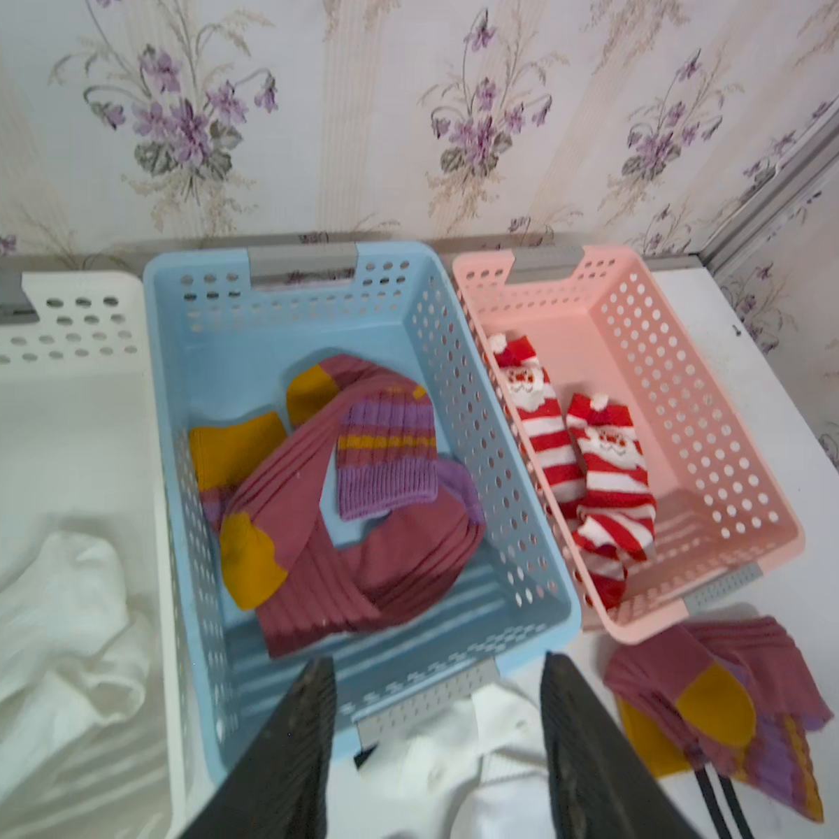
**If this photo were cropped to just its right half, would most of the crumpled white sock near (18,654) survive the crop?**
no

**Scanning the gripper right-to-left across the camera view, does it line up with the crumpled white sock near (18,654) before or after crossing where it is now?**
after

